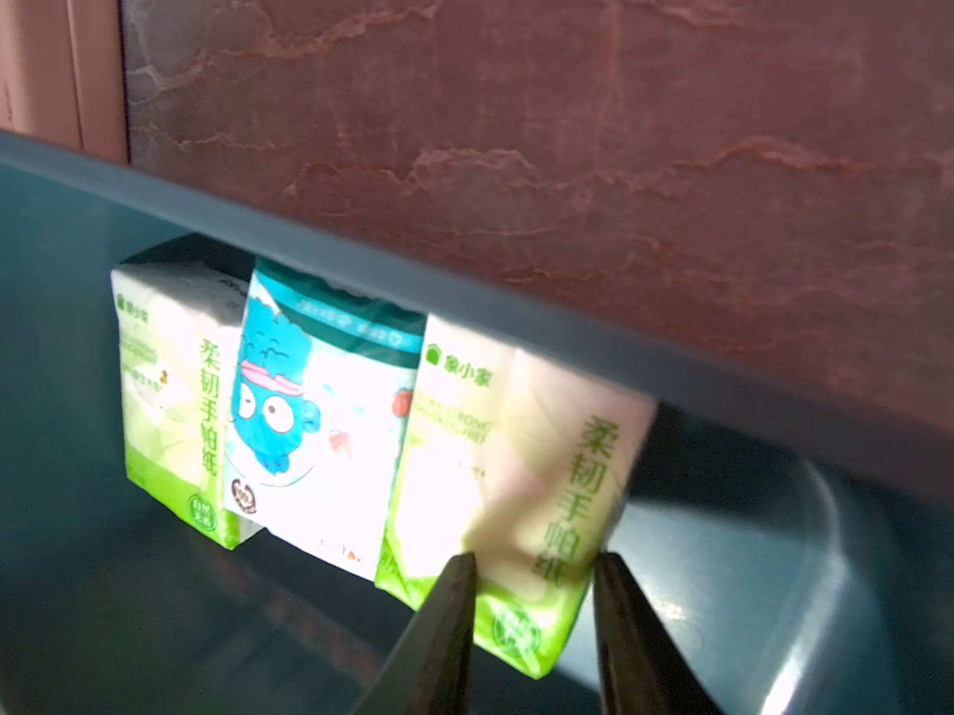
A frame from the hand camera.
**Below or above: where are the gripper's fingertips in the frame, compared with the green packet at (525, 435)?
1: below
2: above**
1: below

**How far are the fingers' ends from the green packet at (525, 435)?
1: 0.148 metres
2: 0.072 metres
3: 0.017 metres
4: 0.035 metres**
4: 0.035 metres

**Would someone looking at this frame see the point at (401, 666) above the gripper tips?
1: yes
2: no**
2: no

